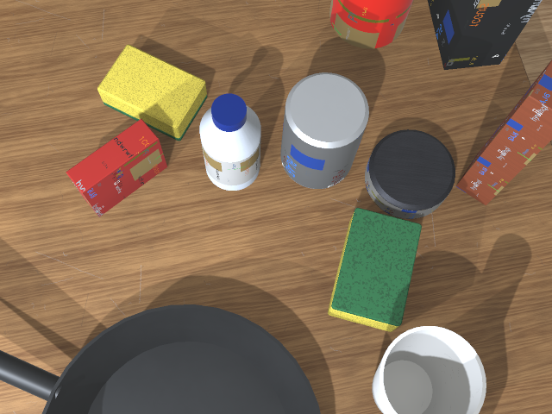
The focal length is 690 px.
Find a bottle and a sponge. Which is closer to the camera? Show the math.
Bottle: pixel (231, 142), depth ≈ 59.7 cm
Sponge: pixel (153, 92), depth ≈ 68.4 cm
Compare the depths: 59.7 < 68.4
Closer: bottle
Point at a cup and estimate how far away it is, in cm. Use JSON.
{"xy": [429, 374], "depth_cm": 62.9}
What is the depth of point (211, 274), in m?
0.661
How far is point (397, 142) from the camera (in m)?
0.674
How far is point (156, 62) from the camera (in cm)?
69.5
